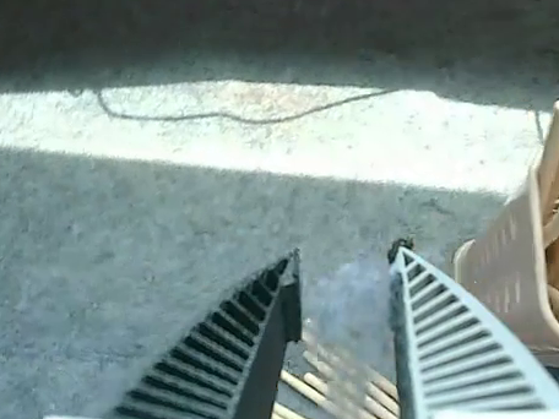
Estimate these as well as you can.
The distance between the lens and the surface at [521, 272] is 21.2 cm.
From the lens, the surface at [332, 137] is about 37.8 cm away.
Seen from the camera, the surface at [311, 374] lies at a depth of 33.0 cm.
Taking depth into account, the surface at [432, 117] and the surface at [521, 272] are 18.6 cm apart.
